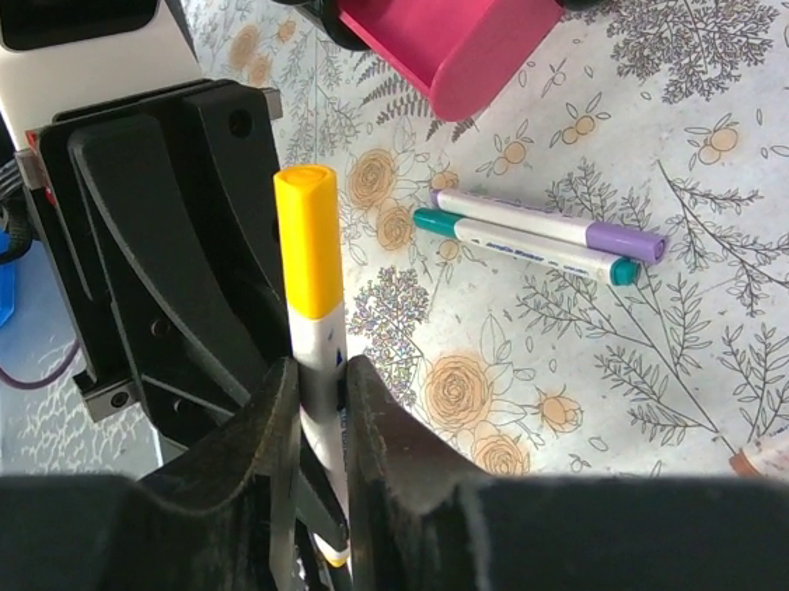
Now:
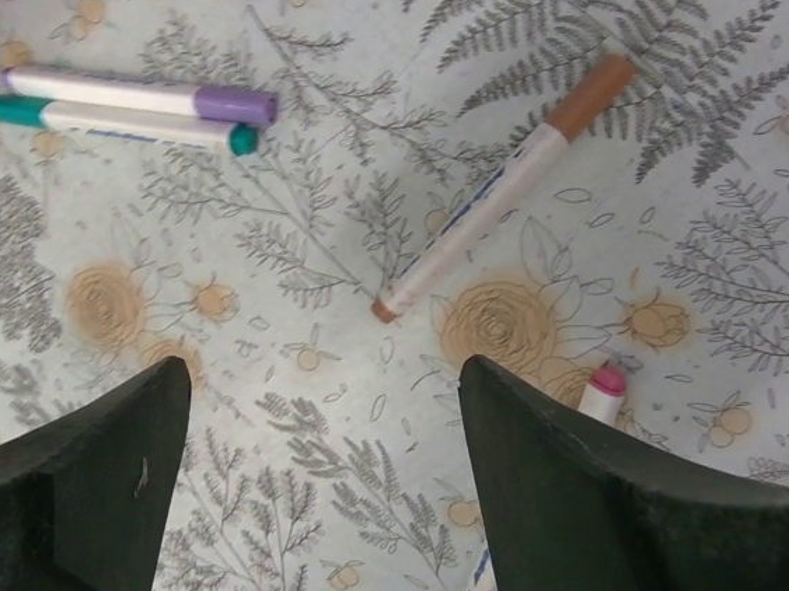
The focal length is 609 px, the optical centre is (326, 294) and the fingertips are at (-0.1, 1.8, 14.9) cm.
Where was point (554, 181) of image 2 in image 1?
out of view
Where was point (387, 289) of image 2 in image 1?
[754, 445]
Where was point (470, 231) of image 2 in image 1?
out of view
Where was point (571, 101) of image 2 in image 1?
out of view
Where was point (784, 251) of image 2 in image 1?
out of view
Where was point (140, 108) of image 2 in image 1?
[536, 232]
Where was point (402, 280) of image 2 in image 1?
[775, 440]
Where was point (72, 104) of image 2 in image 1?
[479, 221]
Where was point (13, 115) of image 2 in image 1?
[430, 224]
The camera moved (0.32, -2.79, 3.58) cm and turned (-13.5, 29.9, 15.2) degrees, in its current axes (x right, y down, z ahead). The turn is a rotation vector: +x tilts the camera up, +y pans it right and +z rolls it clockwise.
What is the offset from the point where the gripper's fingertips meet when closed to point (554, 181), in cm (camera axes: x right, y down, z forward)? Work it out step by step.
Same point in image 1: out of view, so can't triangulate
Depth by eye ≈ 22.0 cm
Right of the camera = (x − centre x) × depth ÷ focal length = (554 − 326) × 22.0 ÷ 609 = 8.2 cm
Down from the camera = (y − centre y) × depth ÷ focal length = (181 − 294) × 22.0 ÷ 609 = -4.1 cm
From the fingertips = (right, down, depth) − fingertips = (8.2, -4.1, 22.0) − (-0.1, 1.8, 14.9) = (8.3, -5.9, 7.1) cm
Between the fingers? no
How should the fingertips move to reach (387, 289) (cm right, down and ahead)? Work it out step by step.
Same point in image 1: (754, 445)
Lens distortion: small
With the camera's turn undone = (754, 445) rotated by (13.5, -29.9, -15.2) degrees = (383, 227)
Disparity in y = 227 − 289 = -62 px
Pixels from centre = 227 − 294 = -67 px
Depth = (focal length × move down − pixels from centre × move ahead) ÷ disparity = (609 × (-2.79) − (-67) × 3.58) ÷ (-62) = (-1699.11 − (-239.86)) ÷ (-62) = -1459.25 ÷ (-62) = 23.5 cm
Right of the camera = (x − centre x) × depth ÷ focal length = (387 − 326) × 23.5 ÷ 609 = 2.4 cm
Down from the camera = (y − centre y) × depth ÷ focal length = (289 − 294) × 23.5 ÷ 609 = -0.2 cm
From the fingertips = (right, down, depth) − fingertips = (2.4, -0.2, 23.5) − (-0.1, 1.8, 14.9) = (2.5, -2.0, 8.6) cm
Between the fingers? no
